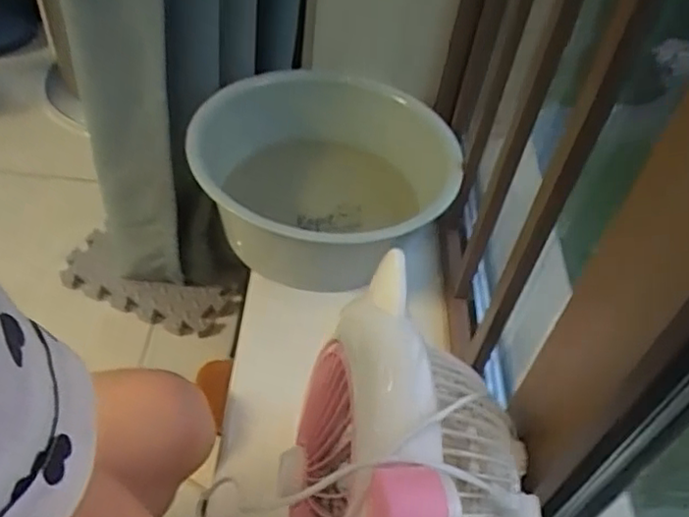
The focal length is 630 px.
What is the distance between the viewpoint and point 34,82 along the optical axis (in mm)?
1313

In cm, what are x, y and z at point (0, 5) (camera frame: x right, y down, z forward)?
(-74.4, -54.6, 136.1)

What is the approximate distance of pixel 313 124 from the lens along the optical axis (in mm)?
794

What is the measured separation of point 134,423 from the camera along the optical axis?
1.801 feet

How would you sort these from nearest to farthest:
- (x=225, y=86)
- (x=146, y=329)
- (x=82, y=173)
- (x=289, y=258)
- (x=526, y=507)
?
1. (x=526, y=507)
2. (x=289, y=258)
3. (x=225, y=86)
4. (x=146, y=329)
5. (x=82, y=173)

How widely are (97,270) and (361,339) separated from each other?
2.447 ft

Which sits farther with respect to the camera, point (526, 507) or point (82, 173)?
point (82, 173)

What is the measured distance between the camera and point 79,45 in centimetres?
69.9

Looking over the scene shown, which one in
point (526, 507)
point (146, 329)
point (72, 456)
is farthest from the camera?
point (146, 329)

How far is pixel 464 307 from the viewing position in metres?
0.680

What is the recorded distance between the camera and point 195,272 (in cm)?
100.8

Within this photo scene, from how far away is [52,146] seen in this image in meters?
1.296

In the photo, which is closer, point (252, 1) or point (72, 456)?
point (72, 456)

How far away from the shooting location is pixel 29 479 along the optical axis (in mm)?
283

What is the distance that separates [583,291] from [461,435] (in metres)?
0.156

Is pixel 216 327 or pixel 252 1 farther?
pixel 216 327

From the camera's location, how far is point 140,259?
99.9 cm

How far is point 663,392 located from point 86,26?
644 millimetres

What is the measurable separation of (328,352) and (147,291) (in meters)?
0.635

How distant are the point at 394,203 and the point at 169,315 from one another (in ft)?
1.496

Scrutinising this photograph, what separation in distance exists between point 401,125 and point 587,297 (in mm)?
364

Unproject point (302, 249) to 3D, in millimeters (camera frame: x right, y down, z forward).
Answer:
(-45, -10, 672)

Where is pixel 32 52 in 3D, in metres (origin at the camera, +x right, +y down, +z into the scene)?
(-0.652, -0.430, 1.317)
